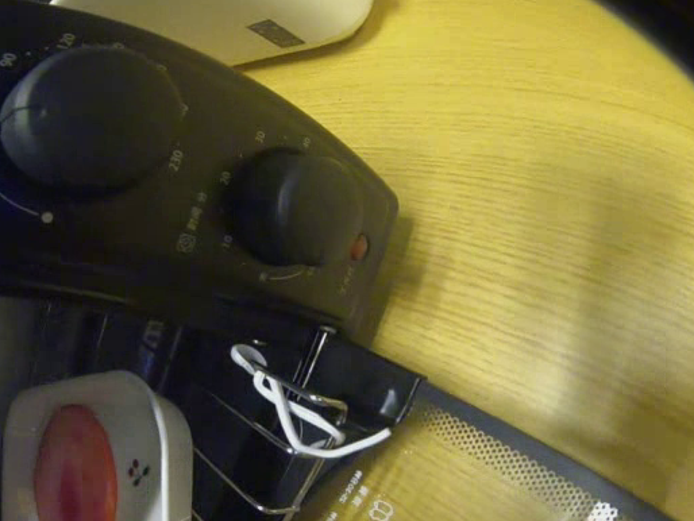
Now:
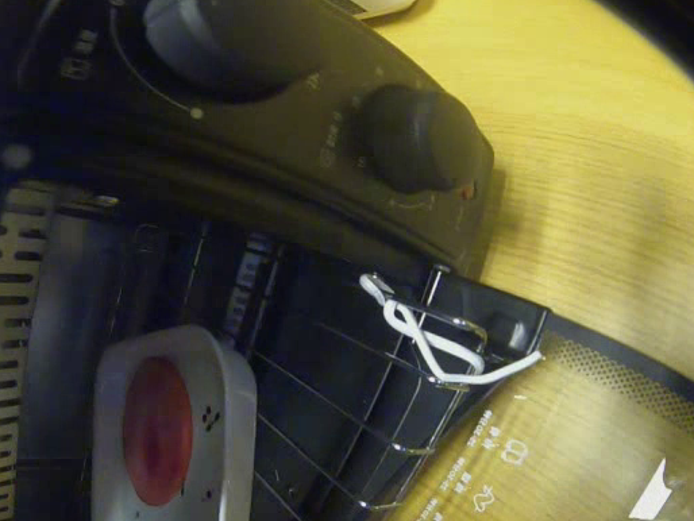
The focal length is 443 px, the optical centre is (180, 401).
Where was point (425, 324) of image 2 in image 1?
[290, 395]
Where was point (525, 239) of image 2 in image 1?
[424, 293]
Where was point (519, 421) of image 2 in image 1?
[406, 473]
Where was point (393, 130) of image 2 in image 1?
[259, 206]
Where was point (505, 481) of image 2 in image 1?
out of view
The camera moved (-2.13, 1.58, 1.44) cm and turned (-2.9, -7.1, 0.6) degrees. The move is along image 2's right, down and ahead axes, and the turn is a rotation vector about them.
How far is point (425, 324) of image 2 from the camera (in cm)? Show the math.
In image 1: (290, 395)
Lens distortion: too large to triangulate
Depth by eye ≈ 11.9 cm
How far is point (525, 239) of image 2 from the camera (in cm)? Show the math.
In image 1: (424, 293)
Lens distortion: too large to triangulate
Depth by eye ≈ 13.4 cm
